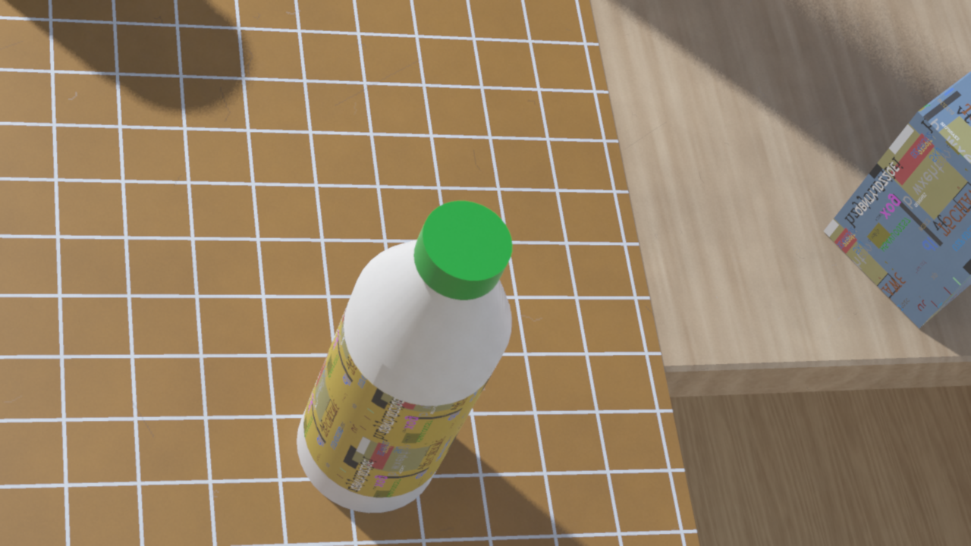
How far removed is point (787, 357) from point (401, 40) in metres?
0.22

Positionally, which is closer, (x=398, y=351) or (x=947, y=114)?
(x=398, y=351)

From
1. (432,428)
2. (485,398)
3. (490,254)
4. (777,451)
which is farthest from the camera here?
(777,451)

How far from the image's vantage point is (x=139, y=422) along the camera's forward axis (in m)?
0.72

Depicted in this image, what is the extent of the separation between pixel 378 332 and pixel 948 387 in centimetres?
108.3

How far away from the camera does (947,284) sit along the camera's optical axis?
81.3 centimetres

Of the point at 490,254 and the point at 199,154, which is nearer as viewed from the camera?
the point at 490,254

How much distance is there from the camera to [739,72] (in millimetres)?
889

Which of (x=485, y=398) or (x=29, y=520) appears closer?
(x=29, y=520)

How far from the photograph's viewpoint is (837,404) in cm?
158.3

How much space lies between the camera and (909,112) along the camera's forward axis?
90.4cm

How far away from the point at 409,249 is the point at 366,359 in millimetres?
41

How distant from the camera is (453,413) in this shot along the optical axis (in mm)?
662

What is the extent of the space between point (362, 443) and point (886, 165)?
27.0cm

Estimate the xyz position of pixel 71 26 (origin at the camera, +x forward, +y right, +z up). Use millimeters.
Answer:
(804, -176, 105)

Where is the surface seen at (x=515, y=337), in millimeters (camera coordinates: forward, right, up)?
(784, 12, -27)

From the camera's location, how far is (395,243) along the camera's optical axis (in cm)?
79.2

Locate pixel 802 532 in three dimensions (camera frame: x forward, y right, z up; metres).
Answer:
(1.513, 0.254, -0.208)

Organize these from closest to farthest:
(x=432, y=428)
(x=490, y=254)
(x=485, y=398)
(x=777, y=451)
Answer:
(x=490, y=254), (x=432, y=428), (x=485, y=398), (x=777, y=451)

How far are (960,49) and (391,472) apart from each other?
40.4 cm

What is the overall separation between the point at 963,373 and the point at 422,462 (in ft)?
0.94

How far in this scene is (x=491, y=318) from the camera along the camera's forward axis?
631 millimetres

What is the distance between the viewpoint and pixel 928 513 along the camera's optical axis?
1552 millimetres
